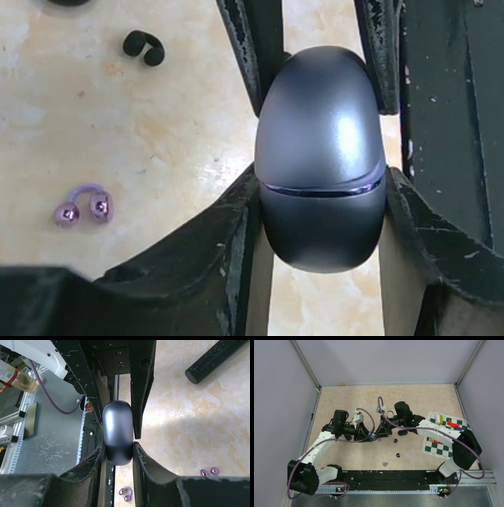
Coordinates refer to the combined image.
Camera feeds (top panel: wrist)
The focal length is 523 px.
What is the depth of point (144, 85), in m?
0.335
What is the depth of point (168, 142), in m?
0.325
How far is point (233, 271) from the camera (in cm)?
7.9
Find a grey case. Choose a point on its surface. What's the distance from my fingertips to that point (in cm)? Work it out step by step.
Where the fingertips would meet: at (324, 180), depth ≈ 14.9 cm
Grey case: at (317, 112), depth ≈ 11.1 cm
Ahead = object depth − fingertip depth = 11.1 − 14.9 = -3.8 cm
Right of the fingertips ≈ -0.1 cm
Down from the fingertips ≈ -1.9 cm
Straight-line distance = √(ahead² + right² + down²) = √((-3.8)² + (-0.1)² + (-1.9)²) = 4.2 cm
